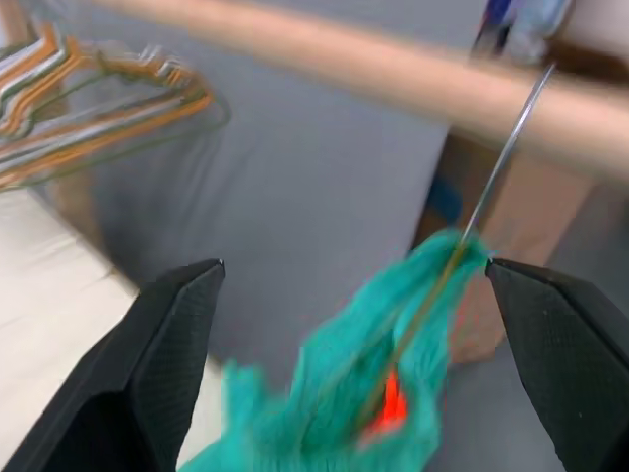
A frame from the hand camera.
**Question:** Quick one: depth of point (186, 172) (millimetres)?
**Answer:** Around 544 millimetres.

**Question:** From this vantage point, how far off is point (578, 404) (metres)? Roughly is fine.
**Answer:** Around 0.07 metres.

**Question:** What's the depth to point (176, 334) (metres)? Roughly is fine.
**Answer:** Around 0.07 metres.

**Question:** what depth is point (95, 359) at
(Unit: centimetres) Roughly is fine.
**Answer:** Around 6 centimetres.

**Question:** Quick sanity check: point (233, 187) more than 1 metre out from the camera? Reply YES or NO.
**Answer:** NO.

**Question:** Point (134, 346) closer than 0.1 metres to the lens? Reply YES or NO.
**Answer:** YES.

